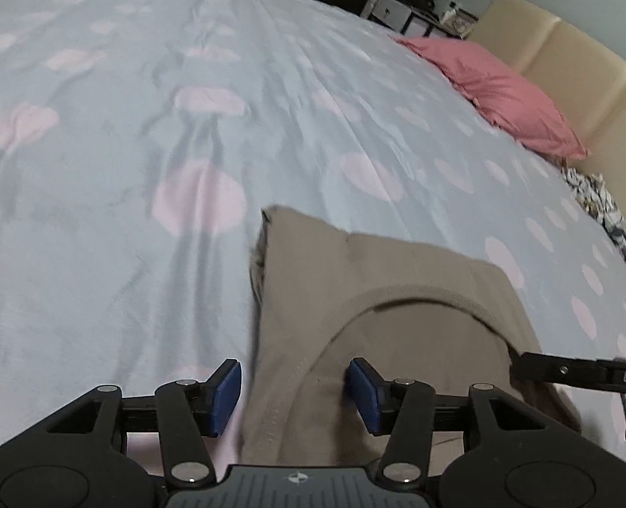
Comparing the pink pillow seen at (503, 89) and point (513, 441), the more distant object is the pink pillow seen at (503, 89).
